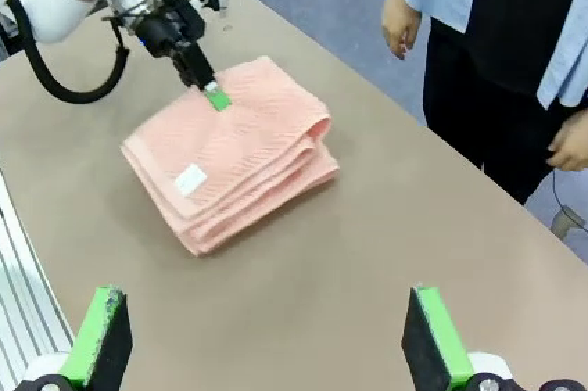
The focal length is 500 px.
Q: 100 mm: is the towel wider than that?
A: Yes.
